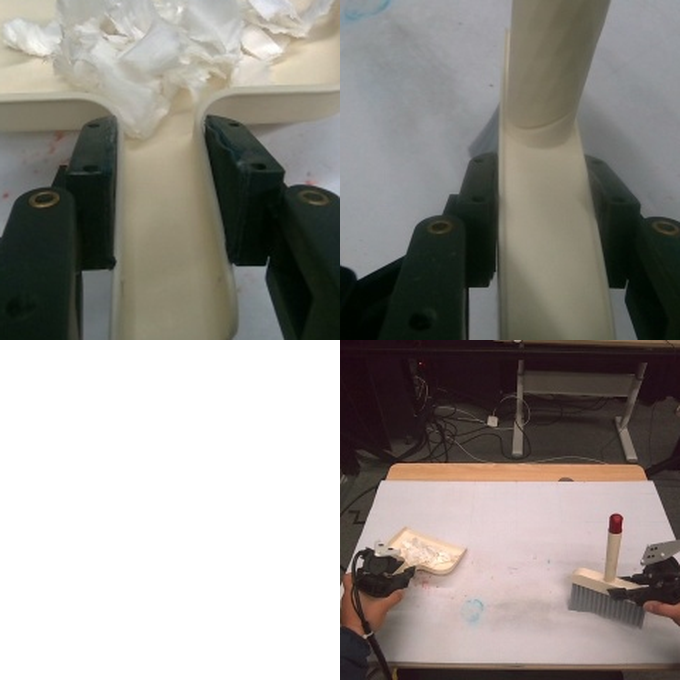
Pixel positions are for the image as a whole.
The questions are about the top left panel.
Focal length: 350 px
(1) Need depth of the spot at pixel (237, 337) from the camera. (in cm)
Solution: I'd estimate 13.2 cm.
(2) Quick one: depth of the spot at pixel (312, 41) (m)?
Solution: 0.136 m.
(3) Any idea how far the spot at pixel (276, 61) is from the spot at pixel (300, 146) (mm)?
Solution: My estimate is 43 mm.
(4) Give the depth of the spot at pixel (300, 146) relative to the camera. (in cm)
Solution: I'd estimate 15.8 cm.
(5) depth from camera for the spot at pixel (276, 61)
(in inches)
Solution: 5.2 in.
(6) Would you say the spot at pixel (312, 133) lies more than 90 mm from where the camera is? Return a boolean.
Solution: True
